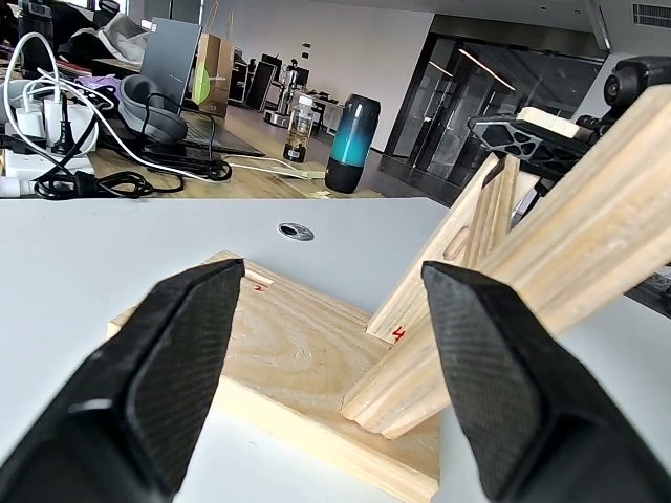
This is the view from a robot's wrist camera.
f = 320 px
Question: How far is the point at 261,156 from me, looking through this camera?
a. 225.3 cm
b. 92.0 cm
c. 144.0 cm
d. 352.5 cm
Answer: b

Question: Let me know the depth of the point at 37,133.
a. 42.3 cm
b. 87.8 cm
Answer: a

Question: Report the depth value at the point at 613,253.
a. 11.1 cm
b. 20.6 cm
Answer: a

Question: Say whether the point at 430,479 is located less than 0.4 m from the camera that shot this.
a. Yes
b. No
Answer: a

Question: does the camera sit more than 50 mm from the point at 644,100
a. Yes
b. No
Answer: a

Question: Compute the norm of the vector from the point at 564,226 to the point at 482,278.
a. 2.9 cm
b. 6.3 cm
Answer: b

